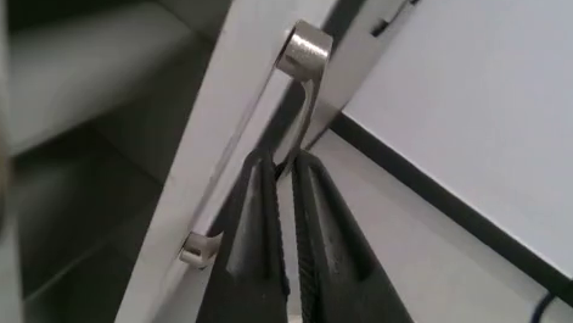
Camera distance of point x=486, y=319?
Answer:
roughly 108.5 centimeters
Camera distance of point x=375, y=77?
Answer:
roughly 109.3 centimeters
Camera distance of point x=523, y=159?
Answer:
roughly 106.3 centimeters
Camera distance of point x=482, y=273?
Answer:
roughly 116.4 centimeters
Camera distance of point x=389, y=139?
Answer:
roughly 117.4 centimeters
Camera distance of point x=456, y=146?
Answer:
roughly 111.1 centimeters
